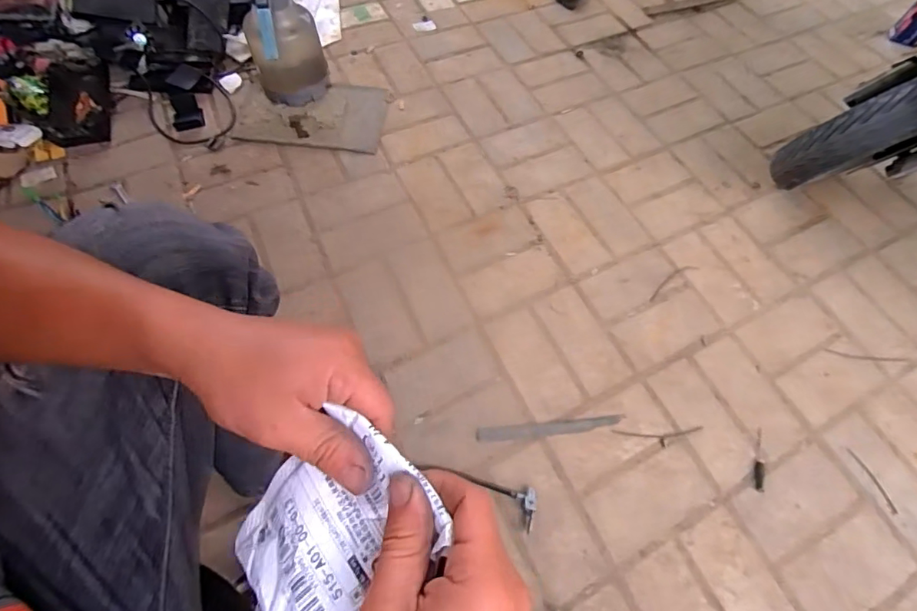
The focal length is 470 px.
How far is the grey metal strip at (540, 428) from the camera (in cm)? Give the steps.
Opposite edges: (475, 436), (619, 422)
Real span ≈ 22.2 cm
Apparent span = √((619 − 475)² + (436 − 422)²) = 145 px
Depth = focal length × real span ÷ apparent span = 470 × 22.2 ÷ 145 = 72.0 cm
